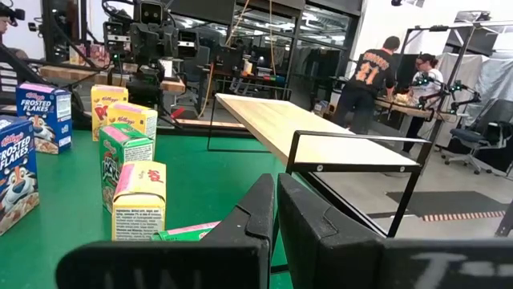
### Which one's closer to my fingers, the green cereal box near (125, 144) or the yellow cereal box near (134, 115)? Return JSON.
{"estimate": "green cereal box"}

